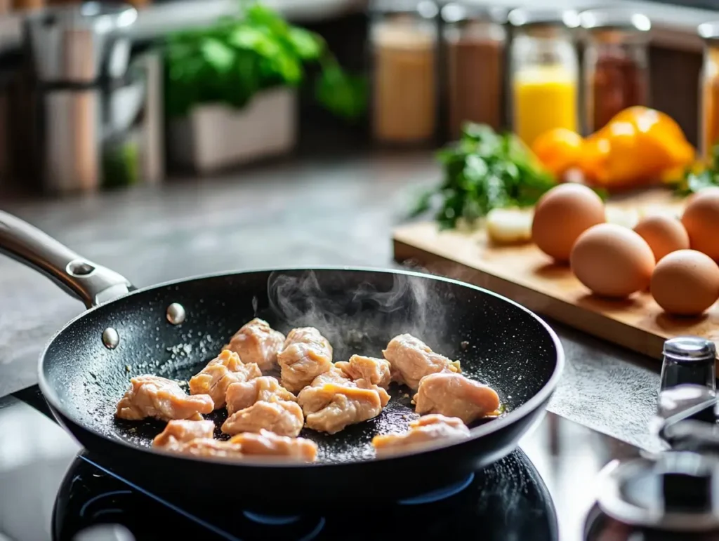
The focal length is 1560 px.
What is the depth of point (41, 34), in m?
1.416
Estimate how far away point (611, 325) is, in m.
1.079
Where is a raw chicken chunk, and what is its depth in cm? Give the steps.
Position in the image: (421, 433)
Opposite edges: (373, 445), (463, 423)
Size in pixels = √((463 - 373)² + (445 - 423)²) = 93 px
Physical size ≈ 5.3 cm
Distance from the camera = focal length · physical size / size in pixels = 1560 · 5.3 / 93 = 88.9 cm
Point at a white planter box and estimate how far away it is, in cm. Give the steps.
Position in the image: (236, 131)
Opposite edges: (170, 150), (296, 114)
Size in pixels = √((296 - 170)² + (150 - 114)²) = 131 px
Physical size ≈ 13.2 cm
Distance from the camera = focal length · physical size / size in pixels = 1560 · 13.2 / 131 = 157.2 cm
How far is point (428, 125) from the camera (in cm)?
160.8
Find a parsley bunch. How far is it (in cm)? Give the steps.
Position in the image: (484, 176)
Opposite edges: (413, 213), (535, 158)
Size in pixels = √((535 - 413)² + (213 - 158)²) = 134 px
Physical size ≈ 11.2 cm
Distance from the camera = focal length · physical size / size in pixels = 1560 · 11.2 / 134 = 130.4 cm
